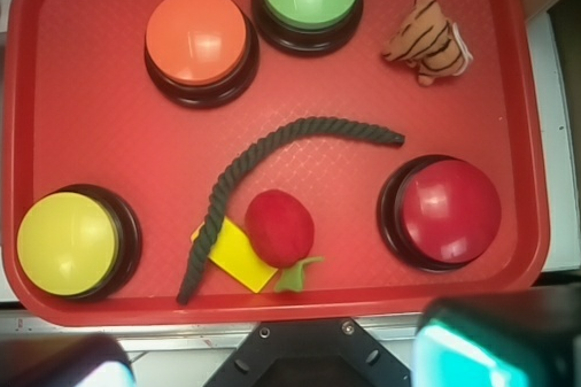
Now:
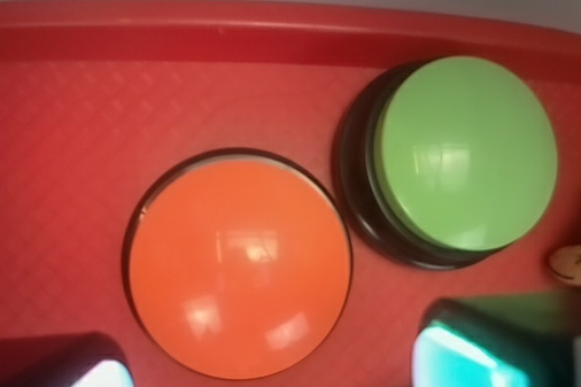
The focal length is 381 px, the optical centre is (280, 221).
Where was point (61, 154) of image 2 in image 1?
[116, 13]
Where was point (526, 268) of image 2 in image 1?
[371, 60]
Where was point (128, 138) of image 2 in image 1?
[148, 4]
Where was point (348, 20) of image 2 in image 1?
out of view
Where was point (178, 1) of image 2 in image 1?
out of view
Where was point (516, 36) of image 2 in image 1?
out of view
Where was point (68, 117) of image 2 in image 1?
out of view
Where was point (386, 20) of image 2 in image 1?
out of view
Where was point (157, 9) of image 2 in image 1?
out of view
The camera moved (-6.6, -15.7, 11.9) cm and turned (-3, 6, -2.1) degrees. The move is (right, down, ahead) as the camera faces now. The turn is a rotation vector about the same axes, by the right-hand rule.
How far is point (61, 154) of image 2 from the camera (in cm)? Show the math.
In image 1: (116, 13)
Lens distortion: too large to triangulate
Depth ≈ 14.5 cm
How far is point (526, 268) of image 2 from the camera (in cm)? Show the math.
In image 1: (371, 60)
Lens distortion: too large to triangulate
Depth ≈ 16.5 cm
